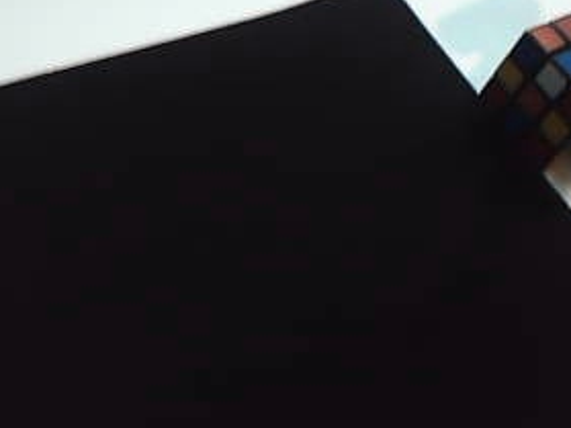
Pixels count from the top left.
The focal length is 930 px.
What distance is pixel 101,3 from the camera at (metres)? 0.482 m
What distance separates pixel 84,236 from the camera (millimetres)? 408 mm
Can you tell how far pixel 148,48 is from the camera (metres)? 0.473 m
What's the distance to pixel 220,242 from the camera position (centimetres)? 42.5 cm
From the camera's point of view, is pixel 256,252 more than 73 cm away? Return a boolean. False
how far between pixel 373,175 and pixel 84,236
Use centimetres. 14.9 cm
